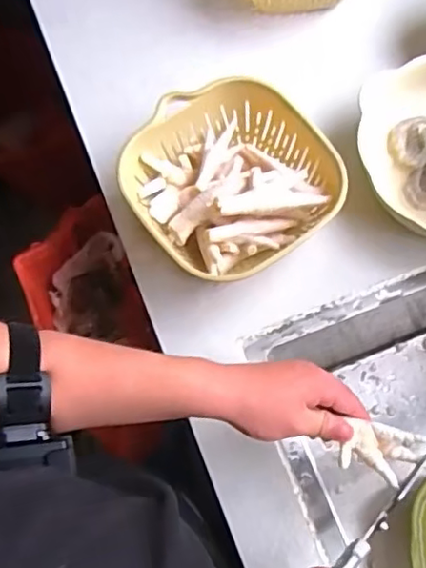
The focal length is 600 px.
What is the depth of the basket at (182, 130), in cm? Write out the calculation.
Opposite edges: (161, 97), (293, 250)
Actual span ≈ 21.3 cm
Span in the image = sqrt((293 - 161)^2 + (250 - 97)^2) = 202 px
Depth = focal length * actual span / span in the image = 600 * 21.3 / 202 = 63.3 cm
